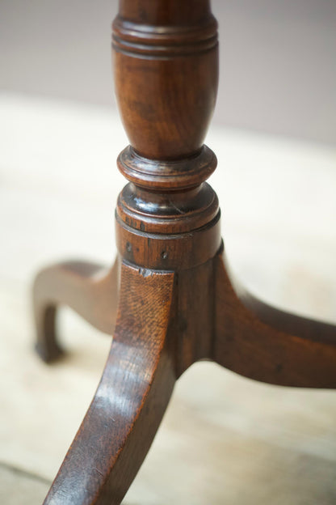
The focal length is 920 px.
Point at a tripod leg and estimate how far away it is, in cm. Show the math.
Pixel: (123, 396)
Endpoints: (90, 503), (164, 273)
Size in the image = sqrt((164 - 90)^2 + (503 - 273)^2) = 242 px
True size: about 17.0 cm
Distance = focal length * true size / size in the image = 920 * 17.0 / 242 = 64.6 cm
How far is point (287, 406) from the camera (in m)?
0.821
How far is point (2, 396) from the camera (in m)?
0.830
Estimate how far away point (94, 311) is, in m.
0.754
